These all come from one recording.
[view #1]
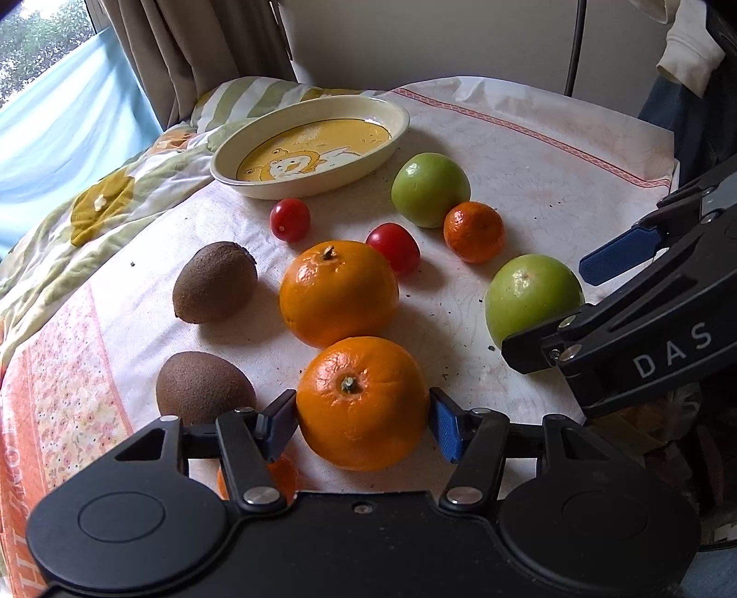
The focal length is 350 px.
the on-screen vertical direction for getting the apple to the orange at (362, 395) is down
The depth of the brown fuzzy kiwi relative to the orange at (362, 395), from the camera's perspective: farther.
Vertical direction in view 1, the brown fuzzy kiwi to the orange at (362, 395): down.
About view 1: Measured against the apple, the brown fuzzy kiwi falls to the left in the image.
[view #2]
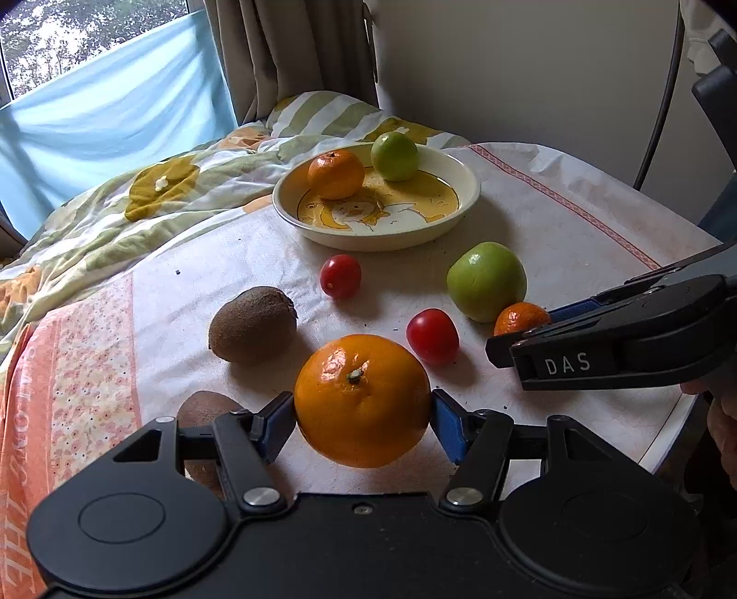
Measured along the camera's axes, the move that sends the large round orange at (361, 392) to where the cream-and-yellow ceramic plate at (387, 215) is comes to 23 mm right, 127 mm up and 192 mm forward.
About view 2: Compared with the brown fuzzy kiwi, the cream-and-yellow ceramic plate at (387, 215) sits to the right in the photo.
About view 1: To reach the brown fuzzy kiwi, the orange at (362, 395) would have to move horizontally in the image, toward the left.
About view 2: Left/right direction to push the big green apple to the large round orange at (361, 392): left.
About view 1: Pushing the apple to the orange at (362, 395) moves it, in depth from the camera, closer
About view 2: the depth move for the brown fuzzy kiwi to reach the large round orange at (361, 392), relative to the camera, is closer
